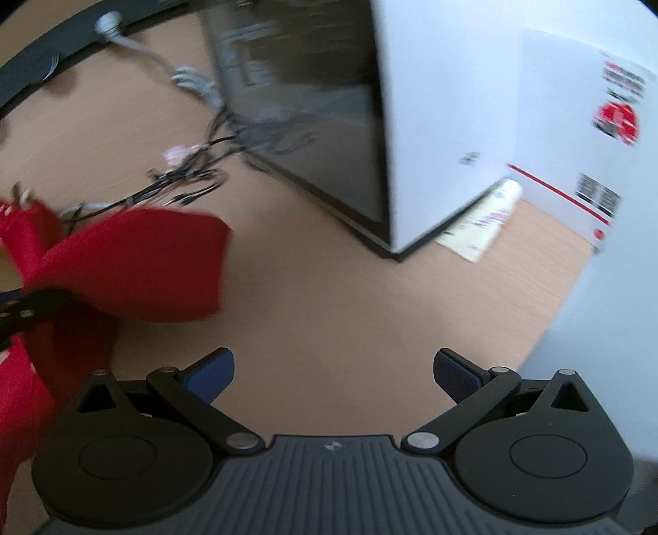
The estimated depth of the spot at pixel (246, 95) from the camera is 35.0 centimeters.
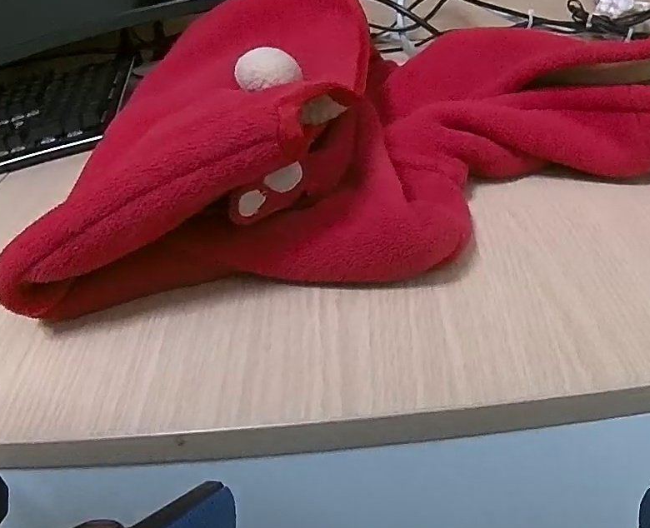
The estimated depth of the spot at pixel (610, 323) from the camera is 25.5 centimeters.
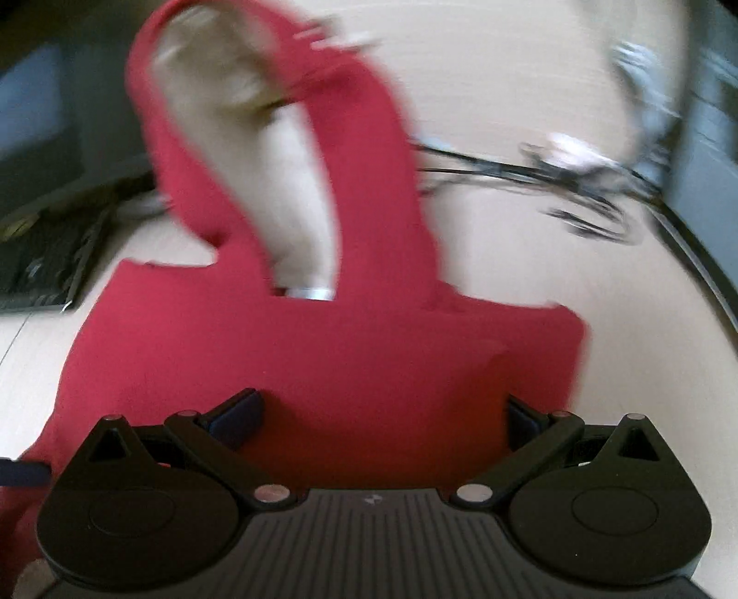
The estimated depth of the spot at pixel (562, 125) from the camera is 30.2 centimeters.
